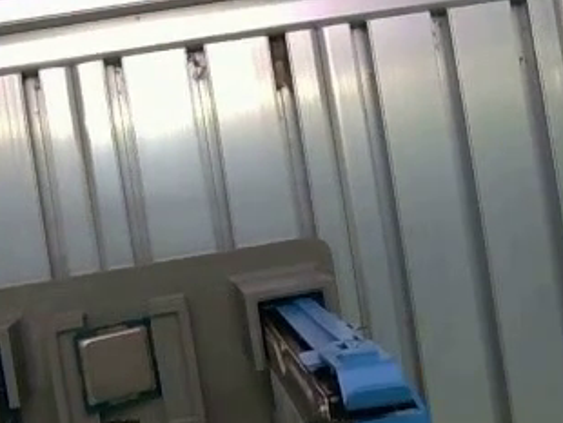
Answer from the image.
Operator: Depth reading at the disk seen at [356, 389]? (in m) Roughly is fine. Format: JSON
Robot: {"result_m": 0.19}
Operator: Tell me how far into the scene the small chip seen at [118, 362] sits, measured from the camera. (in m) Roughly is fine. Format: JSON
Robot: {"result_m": 0.32}
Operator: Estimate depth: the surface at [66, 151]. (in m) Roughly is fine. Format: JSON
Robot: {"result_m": 0.33}
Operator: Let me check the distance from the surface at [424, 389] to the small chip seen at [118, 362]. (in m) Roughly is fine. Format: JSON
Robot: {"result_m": 0.15}
